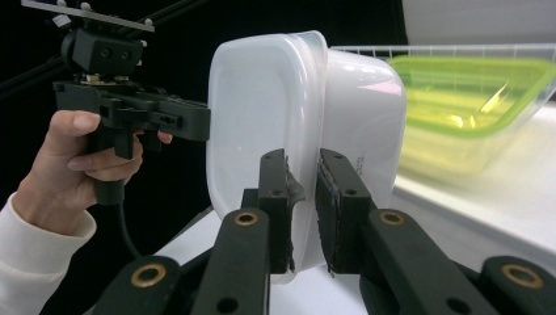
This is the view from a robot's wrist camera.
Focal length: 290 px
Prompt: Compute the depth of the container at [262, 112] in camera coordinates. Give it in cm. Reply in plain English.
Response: The container at [262, 112] has a depth from the camera of 14.5 cm.

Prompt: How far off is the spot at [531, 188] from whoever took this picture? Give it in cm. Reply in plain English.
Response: The estimated depth of the spot at [531, 188] from the camera is 19.9 cm.

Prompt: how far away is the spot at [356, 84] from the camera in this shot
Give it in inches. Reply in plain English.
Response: From the lens, the spot at [356, 84] is about 5.2 in away.

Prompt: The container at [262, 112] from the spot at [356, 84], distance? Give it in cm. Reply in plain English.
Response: Measured in 3D, the distance from the container at [262, 112] to the spot at [356, 84] is 4.7 cm.

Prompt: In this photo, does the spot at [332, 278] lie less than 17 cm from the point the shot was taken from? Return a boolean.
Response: False

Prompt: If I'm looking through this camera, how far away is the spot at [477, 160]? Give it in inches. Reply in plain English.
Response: The spot at [477, 160] sits 8.6 in from the camera.

